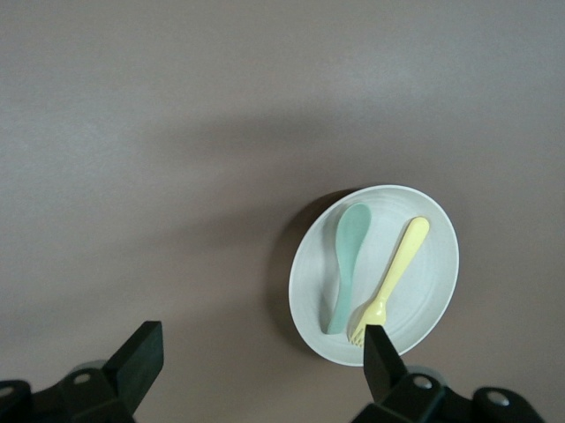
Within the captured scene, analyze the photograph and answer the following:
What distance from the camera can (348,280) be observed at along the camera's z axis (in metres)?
0.352

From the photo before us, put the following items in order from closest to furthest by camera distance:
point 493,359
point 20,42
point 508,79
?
point 20,42
point 508,79
point 493,359

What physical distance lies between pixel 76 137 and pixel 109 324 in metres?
0.170

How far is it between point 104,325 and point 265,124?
0.238 metres

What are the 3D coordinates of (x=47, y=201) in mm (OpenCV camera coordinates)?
(-197, -12, 281)

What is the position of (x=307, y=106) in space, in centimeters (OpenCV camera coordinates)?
(2.1, -10.5, 32.8)

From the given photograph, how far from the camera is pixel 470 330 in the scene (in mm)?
444

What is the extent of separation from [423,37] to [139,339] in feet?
1.223

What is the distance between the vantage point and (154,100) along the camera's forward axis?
28.9cm

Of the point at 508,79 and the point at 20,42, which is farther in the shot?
the point at 508,79

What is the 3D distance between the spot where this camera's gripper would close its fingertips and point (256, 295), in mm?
188

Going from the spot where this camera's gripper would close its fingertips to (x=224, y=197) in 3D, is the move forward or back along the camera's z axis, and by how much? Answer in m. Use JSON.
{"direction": "forward", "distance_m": 0.158}

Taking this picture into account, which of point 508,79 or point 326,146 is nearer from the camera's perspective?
point 326,146

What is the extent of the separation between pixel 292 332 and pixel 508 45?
0.398 metres

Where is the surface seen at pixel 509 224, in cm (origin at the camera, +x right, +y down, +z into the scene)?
(28.3, 1.1, 42.8)

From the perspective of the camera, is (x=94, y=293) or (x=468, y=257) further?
(x=468, y=257)

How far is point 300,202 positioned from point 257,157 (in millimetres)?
63

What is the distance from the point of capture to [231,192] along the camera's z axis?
1.059ft

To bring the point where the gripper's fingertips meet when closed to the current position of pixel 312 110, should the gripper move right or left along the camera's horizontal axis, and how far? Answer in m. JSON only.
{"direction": "right", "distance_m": 0.037}

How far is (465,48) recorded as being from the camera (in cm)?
36.4

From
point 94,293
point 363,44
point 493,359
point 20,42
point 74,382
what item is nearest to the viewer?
point 74,382

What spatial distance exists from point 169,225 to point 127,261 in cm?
4.9

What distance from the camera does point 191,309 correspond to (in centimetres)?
33.3

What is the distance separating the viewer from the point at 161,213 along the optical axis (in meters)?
0.309

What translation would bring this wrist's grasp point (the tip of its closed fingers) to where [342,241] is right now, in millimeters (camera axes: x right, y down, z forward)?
(67, -36, 180)

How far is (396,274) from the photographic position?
0.379 metres

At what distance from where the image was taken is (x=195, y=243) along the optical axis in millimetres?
322
